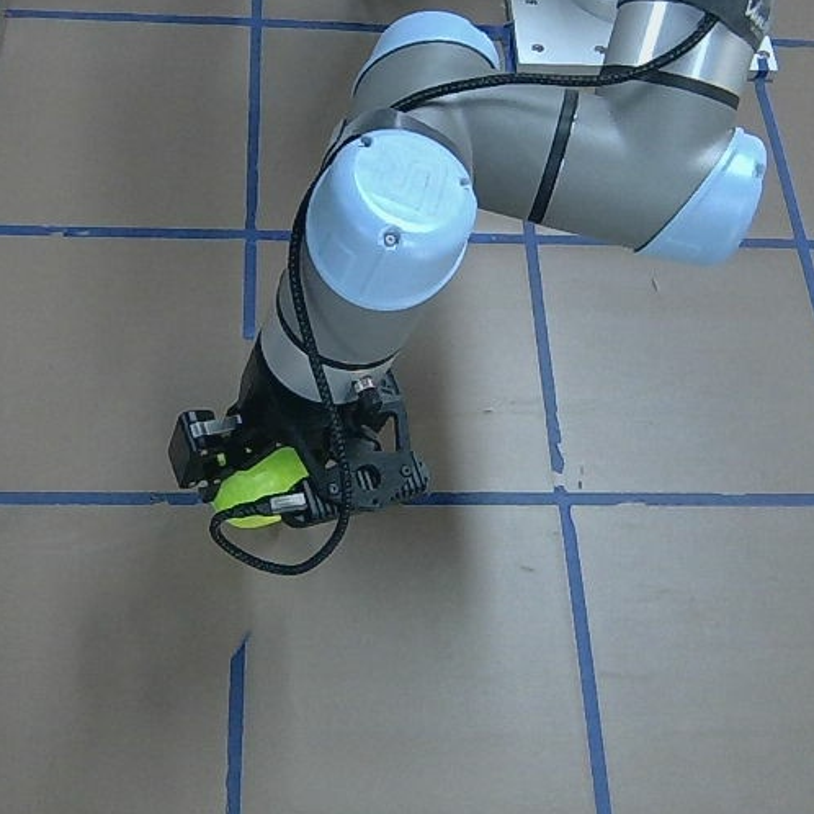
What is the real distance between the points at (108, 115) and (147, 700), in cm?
51.8
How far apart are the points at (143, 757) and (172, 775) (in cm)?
2.4
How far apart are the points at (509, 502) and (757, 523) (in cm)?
18.9
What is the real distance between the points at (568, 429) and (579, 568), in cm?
11.4
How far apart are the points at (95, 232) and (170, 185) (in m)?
0.080
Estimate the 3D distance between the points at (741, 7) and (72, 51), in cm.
67.2
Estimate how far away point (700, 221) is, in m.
0.589
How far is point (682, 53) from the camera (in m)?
0.579
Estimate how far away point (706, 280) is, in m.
0.970
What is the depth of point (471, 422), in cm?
89.1
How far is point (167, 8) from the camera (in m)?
1.096
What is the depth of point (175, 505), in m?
0.843
